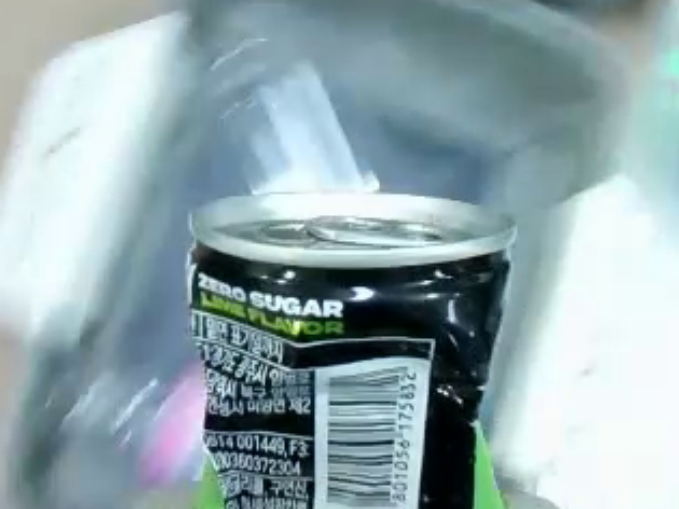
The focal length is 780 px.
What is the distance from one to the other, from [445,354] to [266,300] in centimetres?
2.7

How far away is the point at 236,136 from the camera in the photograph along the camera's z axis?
1.434 feet

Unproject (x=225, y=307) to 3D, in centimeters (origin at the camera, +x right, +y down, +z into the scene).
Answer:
(-1.7, 0.8, 11.5)

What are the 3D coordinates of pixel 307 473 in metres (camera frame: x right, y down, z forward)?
(-0.005, 0.033, 0.115)

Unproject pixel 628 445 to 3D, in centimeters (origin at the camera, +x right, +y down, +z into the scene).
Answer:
(17.8, 11.5, 44.6)

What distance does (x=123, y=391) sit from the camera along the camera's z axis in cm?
39.5

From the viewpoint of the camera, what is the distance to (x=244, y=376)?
0.377 feet

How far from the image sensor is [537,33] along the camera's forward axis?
39.9 centimetres

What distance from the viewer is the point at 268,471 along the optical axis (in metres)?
0.116

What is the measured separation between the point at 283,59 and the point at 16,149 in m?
0.162

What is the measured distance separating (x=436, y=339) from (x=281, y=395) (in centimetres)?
2.4

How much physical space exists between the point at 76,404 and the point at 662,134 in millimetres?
409

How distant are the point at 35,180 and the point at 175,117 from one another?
0.285ft

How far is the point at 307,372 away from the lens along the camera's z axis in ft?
0.367

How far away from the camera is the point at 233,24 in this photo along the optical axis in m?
0.431

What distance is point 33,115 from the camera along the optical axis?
1.359 ft

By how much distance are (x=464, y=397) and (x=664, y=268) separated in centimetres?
41.3

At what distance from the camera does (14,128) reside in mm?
413
